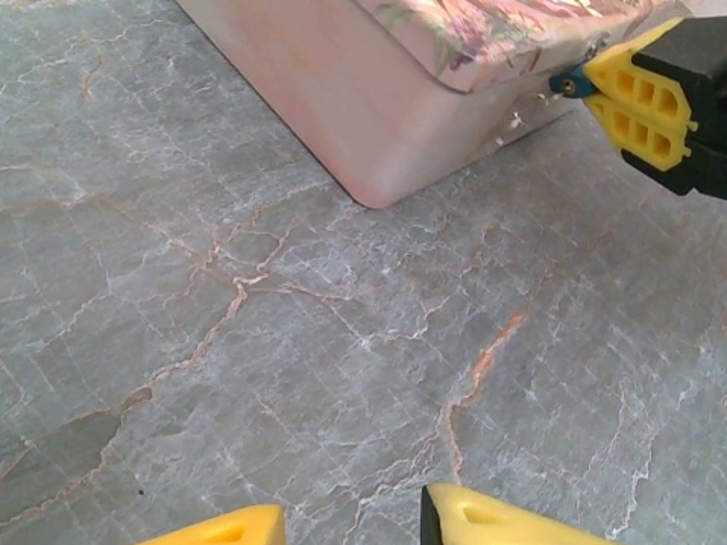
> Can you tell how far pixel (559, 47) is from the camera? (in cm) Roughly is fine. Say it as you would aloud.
twenty-six centimetres
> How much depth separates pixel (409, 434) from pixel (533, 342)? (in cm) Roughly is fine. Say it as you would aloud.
six centimetres
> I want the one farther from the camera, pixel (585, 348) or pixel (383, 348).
pixel (585, 348)
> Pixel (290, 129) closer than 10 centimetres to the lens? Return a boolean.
false
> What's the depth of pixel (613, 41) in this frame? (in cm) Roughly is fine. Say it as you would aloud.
thirty centimetres
